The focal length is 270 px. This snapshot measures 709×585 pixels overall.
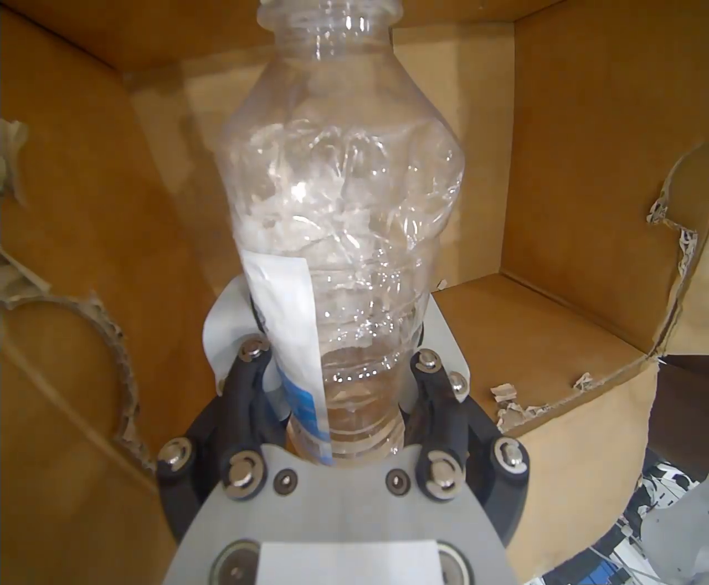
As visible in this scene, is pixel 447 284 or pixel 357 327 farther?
pixel 447 284

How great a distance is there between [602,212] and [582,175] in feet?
0.10

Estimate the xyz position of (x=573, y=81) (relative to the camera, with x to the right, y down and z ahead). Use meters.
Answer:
(0.159, -0.148, 0.165)

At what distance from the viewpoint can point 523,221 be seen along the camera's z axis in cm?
24.5

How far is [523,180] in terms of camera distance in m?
0.23

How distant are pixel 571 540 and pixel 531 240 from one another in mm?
241

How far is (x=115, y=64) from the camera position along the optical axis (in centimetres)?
12.8

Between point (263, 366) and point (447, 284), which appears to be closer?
point (263, 366)

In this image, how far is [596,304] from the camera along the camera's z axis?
19.8cm

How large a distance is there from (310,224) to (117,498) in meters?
0.11

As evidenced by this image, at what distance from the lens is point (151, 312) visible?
4.68 inches

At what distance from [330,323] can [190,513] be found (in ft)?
0.17

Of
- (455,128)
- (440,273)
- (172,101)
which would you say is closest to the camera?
(172,101)

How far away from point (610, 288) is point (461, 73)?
19.9 centimetres

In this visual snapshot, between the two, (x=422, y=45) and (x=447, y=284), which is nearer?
(x=422, y=45)

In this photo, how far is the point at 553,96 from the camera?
0.596 ft

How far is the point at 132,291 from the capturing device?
0.357ft

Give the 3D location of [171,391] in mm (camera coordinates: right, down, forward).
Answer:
(-79, 44, 118)

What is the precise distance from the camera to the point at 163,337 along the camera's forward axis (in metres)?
0.12

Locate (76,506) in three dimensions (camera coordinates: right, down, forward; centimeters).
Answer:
(-8.0, 6.3, 6.8)

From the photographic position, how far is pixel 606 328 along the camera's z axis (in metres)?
0.19

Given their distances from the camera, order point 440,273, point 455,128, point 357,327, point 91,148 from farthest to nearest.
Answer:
point 440,273 > point 455,128 > point 91,148 > point 357,327

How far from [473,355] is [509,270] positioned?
13.6cm
